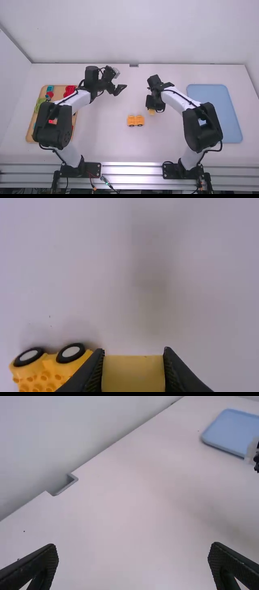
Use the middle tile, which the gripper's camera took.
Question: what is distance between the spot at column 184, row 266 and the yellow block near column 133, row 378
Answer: 9.9 centimetres

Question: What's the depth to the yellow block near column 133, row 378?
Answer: 8.3 centimetres

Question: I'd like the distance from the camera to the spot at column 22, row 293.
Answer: 17.1 centimetres

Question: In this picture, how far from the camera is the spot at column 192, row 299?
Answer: 15.0 centimetres

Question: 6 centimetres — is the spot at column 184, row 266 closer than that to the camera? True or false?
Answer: false

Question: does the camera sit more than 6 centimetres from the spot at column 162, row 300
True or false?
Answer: true

